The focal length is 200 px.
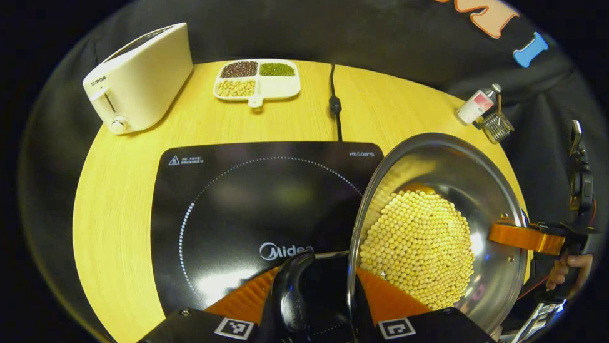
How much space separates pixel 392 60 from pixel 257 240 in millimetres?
487

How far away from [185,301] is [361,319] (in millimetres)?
148

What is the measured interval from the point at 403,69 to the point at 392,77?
60mm

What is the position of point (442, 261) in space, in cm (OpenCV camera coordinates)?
(14.0, 10.1, 14.7)

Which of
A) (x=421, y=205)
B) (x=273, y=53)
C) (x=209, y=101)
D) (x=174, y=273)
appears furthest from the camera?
(x=273, y=53)

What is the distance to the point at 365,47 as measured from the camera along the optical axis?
0.340 m

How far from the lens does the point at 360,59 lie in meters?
0.376

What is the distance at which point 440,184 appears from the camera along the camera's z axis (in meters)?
0.183

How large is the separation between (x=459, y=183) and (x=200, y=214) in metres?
0.270

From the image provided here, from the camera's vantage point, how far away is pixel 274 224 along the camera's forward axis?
164mm

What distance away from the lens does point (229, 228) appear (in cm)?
15.7

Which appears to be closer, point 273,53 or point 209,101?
point 209,101

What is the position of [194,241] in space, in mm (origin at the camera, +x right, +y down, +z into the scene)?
(-98, 67, 146)

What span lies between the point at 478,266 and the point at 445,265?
0.066 meters

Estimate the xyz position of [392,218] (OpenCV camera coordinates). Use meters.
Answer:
(0.083, 0.049, 0.169)

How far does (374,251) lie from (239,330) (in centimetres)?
13.3

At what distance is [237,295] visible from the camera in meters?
0.085

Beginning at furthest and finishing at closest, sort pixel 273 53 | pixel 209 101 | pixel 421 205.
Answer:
pixel 273 53 > pixel 209 101 > pixel 421 205

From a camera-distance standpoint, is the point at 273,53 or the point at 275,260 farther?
the point at 273,53

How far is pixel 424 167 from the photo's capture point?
0.555ft

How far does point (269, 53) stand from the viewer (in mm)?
352

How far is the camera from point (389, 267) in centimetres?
14.1

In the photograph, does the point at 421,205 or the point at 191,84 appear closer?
the point at 421,205
